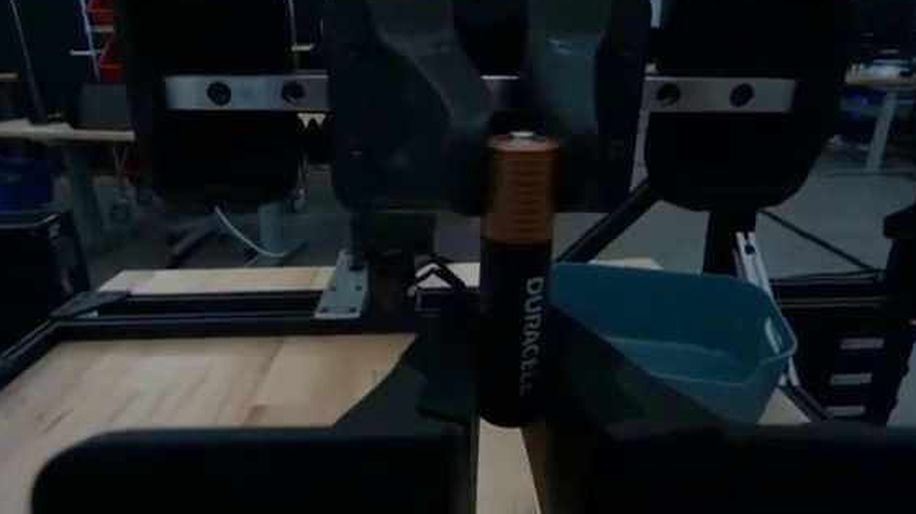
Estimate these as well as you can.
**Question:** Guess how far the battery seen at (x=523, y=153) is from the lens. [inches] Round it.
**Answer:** 3 inches

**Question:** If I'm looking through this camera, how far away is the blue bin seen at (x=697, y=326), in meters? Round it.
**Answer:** 0.50 meters

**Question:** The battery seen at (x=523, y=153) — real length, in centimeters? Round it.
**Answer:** 4 centimeters

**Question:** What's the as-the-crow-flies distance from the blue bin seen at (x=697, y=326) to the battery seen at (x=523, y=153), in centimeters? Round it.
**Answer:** 50 centimeters

